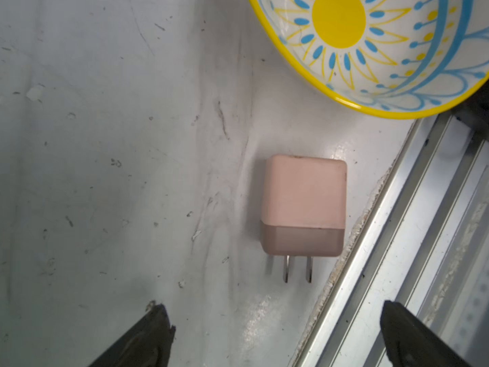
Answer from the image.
[request] For alignment with the pink plug, would you move the gripper left or right?
[reply] Right
[request] In the wrist cam view, is the pink plug up or down from where the gripper points, and by how much?
[reply] 1.3 inches up
[request] What forward distance along the tool axis separates the fingertips from the pink plug?
[reply] About 1.0 inches
